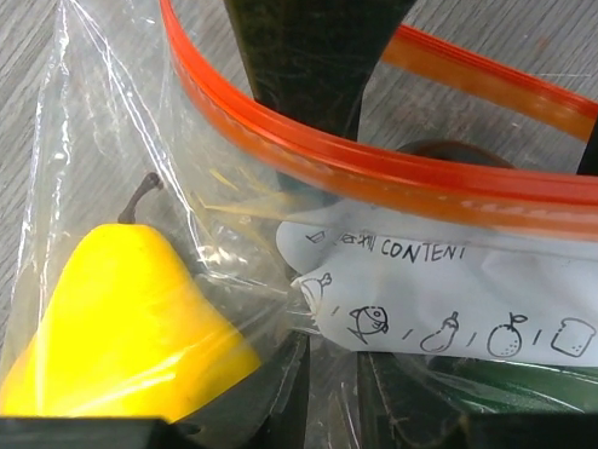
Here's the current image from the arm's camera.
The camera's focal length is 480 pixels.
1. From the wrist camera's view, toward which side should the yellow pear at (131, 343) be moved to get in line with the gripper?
right
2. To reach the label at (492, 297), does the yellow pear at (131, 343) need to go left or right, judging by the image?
right
